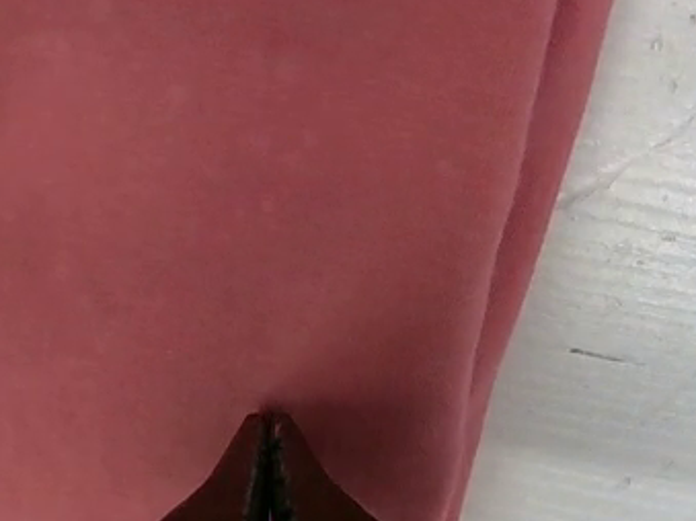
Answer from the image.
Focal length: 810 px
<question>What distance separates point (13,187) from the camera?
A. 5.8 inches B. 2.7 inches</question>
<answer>A</answer>
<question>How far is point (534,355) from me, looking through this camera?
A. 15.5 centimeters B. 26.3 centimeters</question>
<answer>A</answer>
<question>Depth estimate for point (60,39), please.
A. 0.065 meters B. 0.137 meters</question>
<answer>B</answer>
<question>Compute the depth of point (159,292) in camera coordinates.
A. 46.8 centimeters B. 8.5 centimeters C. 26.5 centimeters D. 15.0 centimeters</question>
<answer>D</answer>
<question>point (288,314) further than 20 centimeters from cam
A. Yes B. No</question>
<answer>B</answer>
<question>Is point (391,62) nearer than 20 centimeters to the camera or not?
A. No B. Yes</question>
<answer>B</answer>
